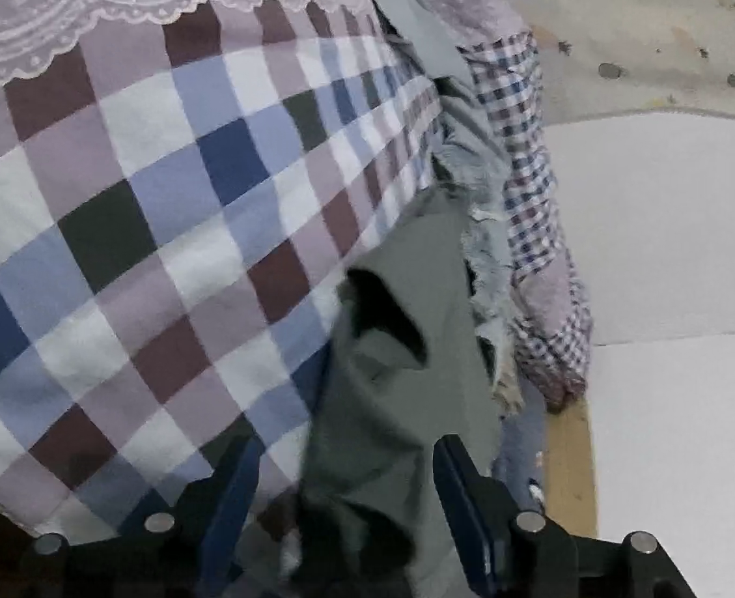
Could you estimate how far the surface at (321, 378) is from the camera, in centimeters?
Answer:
17.4 cm
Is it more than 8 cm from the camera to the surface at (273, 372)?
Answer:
yes
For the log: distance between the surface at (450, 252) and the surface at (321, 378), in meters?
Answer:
0.138 m
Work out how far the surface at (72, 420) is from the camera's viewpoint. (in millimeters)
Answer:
92 mm
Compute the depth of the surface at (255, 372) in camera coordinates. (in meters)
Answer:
0.146 m
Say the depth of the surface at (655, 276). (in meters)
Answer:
1.414 m
